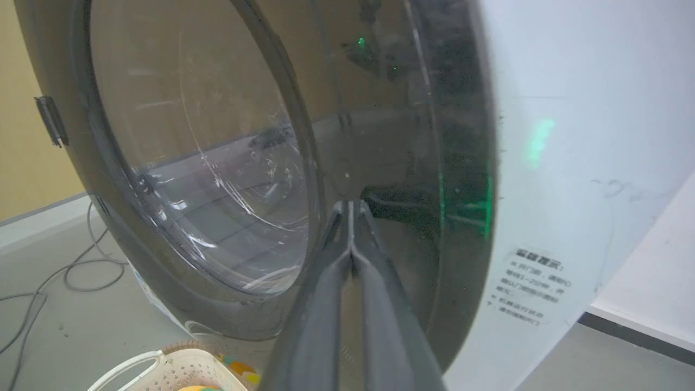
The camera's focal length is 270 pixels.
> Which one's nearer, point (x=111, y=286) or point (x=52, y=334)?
point (x=52, y=334)
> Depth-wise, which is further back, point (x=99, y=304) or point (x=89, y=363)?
point (x=99, y=304)
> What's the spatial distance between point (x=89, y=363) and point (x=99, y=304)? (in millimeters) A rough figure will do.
151
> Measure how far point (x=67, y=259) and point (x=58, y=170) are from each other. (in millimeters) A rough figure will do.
298
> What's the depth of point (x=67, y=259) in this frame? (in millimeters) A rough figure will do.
701
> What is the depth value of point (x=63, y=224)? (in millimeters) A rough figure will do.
815
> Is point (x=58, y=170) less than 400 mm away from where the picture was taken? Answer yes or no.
no
